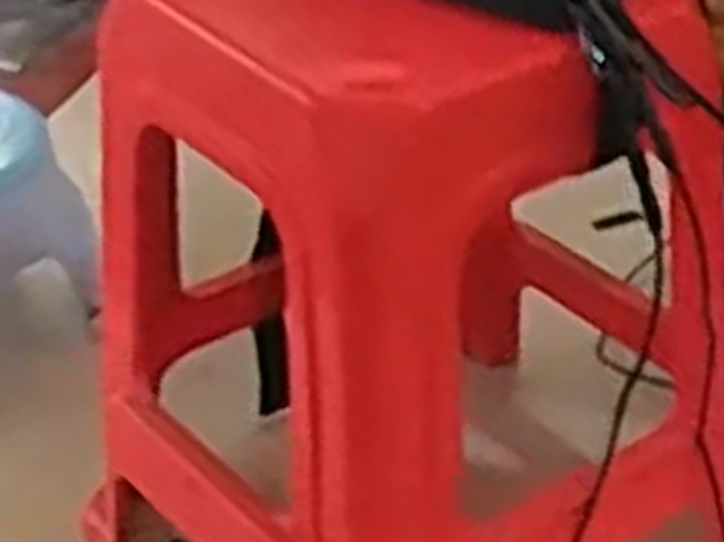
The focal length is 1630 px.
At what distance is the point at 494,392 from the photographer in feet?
4.783

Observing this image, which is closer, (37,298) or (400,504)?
(400,504)

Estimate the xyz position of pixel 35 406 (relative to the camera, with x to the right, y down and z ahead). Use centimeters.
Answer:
(-26.7, 11.2, 138.2)

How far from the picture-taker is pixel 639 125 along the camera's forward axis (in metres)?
0.955

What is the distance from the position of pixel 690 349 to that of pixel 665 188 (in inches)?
5.10

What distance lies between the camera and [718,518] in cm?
114.5

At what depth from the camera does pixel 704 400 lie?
1.082 m

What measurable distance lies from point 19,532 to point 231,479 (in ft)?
0.607

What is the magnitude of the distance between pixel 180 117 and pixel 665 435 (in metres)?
0.398

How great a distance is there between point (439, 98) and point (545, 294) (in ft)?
1.742

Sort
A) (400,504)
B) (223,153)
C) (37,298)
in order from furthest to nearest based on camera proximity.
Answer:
(37,298), (223,153), (400,504)

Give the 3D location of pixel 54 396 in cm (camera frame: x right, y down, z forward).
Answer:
(-25.7, 10.6, 140.9)

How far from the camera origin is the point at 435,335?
3.129ft

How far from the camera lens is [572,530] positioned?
1.065m

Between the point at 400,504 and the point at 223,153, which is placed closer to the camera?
the point at 400,504

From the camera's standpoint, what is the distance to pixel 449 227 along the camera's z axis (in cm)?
93.4

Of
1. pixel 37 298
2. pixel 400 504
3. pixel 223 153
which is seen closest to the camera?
pixel 400 504

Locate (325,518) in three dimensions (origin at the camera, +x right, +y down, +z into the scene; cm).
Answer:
(-2.2, 15.3, 101.1)

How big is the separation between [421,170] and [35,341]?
59.6cm

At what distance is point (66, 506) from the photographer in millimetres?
1317

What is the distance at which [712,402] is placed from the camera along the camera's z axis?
3.564 ft

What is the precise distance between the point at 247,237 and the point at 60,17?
81.0cm
